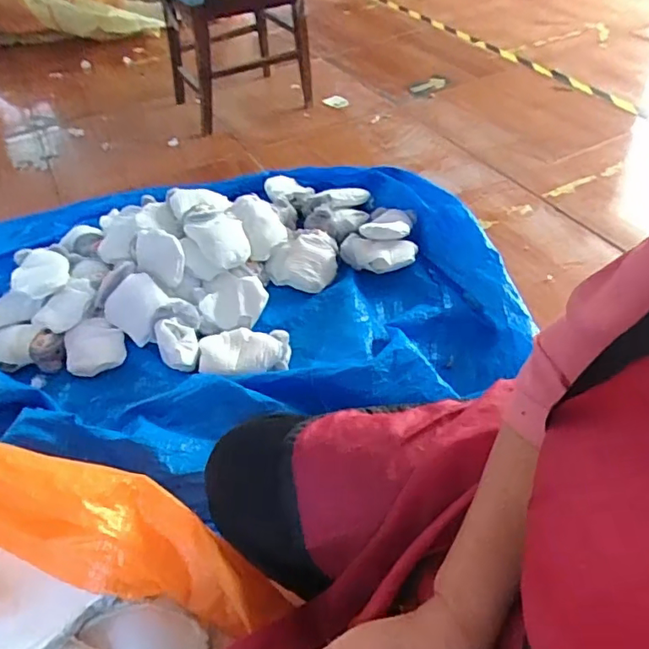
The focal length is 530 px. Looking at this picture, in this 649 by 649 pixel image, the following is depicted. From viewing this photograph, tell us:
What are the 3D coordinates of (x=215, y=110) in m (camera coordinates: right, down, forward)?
(-0.359, -0.708, 1.748)

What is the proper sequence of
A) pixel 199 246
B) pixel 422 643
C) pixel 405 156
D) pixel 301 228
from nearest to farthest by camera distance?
pixel 422 643
pixel 199 246
pixel 301 228
pixel 405 156

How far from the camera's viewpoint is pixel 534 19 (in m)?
2.214

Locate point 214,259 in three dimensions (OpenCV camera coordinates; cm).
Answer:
(-24.4, -14.5, 117.0)

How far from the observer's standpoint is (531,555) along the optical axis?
27.9cm

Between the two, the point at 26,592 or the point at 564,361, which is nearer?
the point at 564,361

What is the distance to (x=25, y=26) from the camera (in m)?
1.937

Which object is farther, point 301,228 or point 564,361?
point 301,228

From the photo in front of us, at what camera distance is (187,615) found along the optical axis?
1.881 ft

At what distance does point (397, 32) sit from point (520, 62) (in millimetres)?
526

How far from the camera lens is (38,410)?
954 millimetres

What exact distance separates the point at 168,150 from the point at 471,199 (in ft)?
2.966

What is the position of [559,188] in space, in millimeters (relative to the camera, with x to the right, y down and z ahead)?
(658, -383, 1484)

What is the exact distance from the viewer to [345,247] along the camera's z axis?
126.7cm

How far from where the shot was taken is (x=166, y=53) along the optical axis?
1.915 meters

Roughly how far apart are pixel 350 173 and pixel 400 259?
0.336 m

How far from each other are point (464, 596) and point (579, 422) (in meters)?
0.142

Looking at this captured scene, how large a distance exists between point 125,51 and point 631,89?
1.887 m

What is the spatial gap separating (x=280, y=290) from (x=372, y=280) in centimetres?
21.4

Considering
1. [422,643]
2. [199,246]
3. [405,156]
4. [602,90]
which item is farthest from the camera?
[602,90]

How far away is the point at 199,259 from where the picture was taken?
1.165 m

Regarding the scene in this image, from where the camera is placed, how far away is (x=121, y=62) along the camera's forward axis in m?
2.005

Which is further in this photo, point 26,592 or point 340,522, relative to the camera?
point 26,592
